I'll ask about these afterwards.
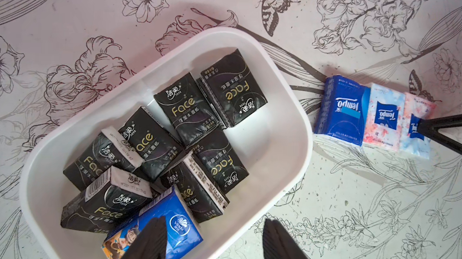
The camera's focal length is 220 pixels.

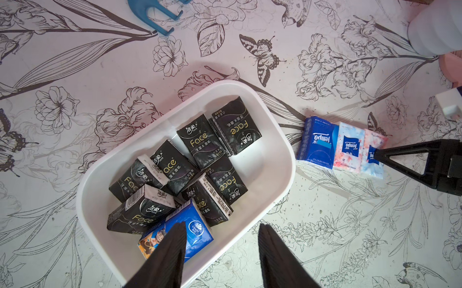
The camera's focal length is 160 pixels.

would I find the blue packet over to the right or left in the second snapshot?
right
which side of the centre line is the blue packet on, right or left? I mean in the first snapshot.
right
